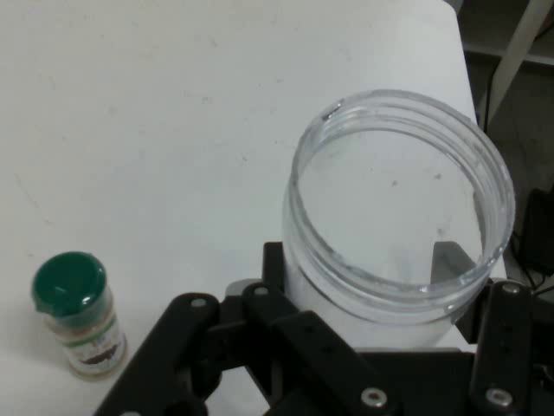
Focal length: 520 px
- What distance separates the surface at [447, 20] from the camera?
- 59.2 centimeters.
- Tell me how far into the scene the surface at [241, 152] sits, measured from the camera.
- 46.2 centimeters.
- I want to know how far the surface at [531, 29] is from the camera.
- 94.4 centimeters.
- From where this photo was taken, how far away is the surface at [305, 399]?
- 10.2 centimeters.
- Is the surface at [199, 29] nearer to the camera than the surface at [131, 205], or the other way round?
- The surface at [131, 205].
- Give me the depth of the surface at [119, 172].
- 44.0 centimeters.
